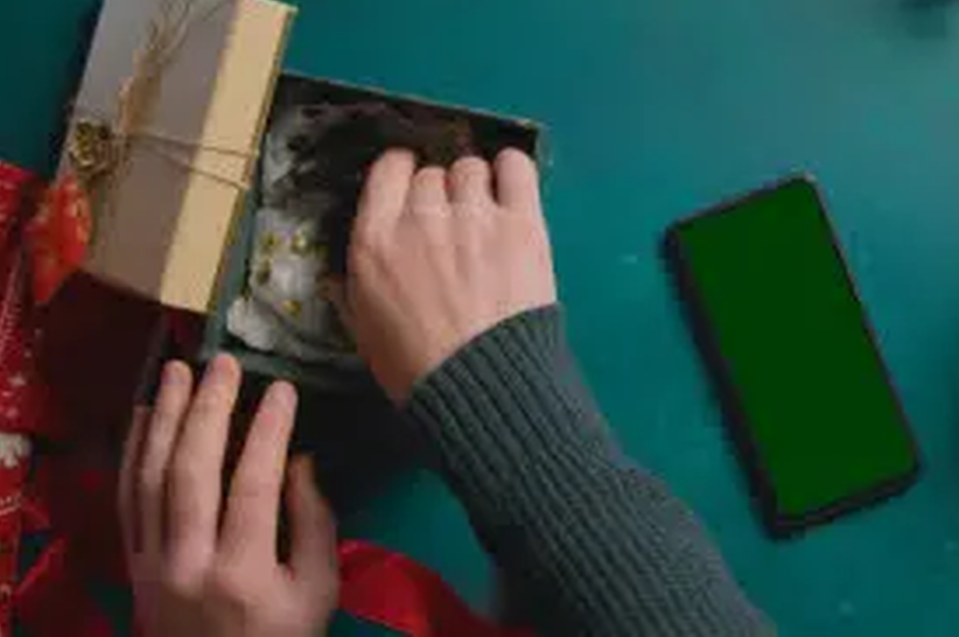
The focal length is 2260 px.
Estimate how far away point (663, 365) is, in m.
1.040
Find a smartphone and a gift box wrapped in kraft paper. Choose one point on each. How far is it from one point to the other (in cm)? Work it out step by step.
Smartphone: pixel (792, 355), depth ≈ 103.1 cm
Gift box wrapped in kraft paper: pixel (162, 141), depth ≈ 94.7 cm
Difference across the image ≈ 28.9 cm
Depth difference = 103.1 - 94.7 = 8.4 cm
Straight-line distance = √(difference across the image² + depth difference²) = √(28.9² + 8.4²) = 30.1 cm
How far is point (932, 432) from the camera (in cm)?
103.9
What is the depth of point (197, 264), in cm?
93.6
